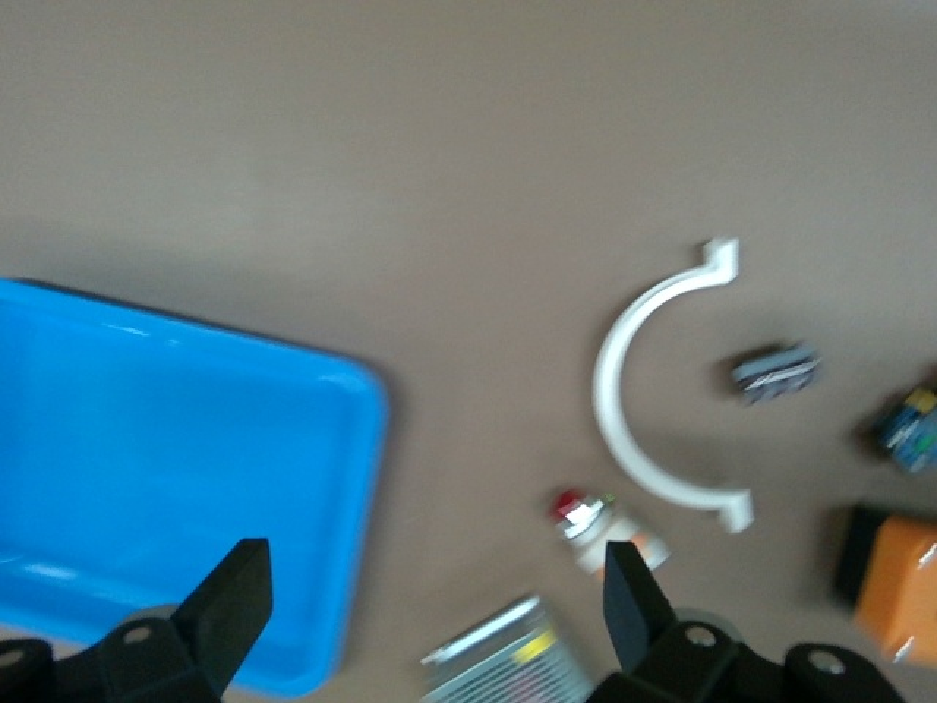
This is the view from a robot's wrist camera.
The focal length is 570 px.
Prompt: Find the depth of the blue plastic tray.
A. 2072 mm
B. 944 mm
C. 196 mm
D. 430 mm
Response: D

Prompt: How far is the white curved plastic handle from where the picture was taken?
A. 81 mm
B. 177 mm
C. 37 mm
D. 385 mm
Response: D

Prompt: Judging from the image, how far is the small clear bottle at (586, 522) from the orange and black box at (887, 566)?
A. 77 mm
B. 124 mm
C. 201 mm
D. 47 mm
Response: C

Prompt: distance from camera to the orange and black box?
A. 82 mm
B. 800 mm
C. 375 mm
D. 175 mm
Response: C

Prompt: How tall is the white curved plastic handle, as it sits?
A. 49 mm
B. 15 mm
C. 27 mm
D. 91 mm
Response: C

